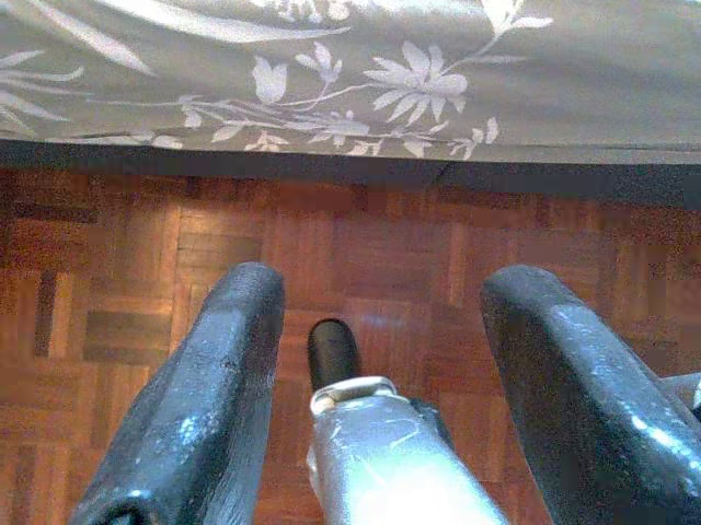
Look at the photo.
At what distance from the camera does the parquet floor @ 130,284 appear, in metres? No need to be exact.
0.68 m

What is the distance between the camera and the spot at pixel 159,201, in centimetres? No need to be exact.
68 cm

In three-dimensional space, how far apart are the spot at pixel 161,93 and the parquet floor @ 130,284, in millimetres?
416 mm

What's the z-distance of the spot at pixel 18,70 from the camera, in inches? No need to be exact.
13 in

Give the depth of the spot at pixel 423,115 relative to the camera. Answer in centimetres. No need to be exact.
37 cm

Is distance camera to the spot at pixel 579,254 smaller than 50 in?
Yes

